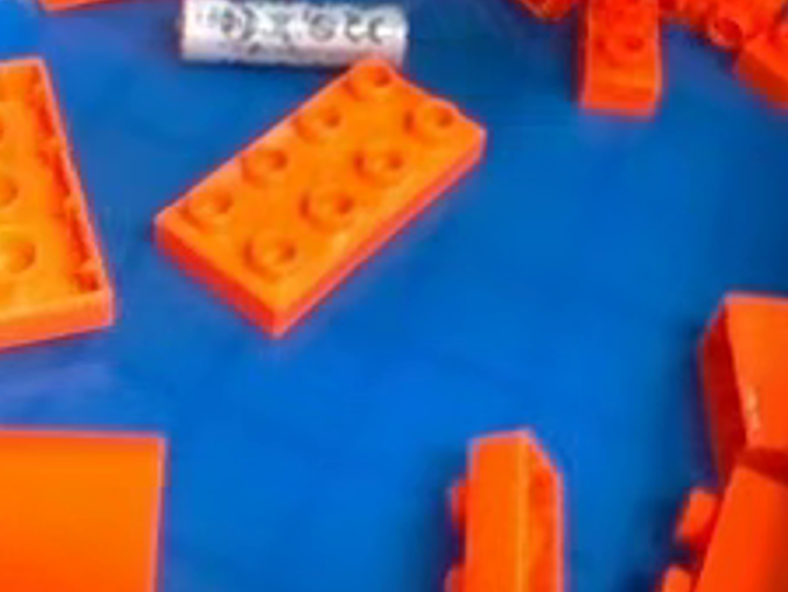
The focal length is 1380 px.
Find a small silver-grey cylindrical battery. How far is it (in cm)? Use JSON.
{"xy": [260, 33], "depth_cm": 27.6}
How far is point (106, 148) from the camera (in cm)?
26.8
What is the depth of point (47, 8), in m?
0.290
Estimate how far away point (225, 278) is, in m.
0.239
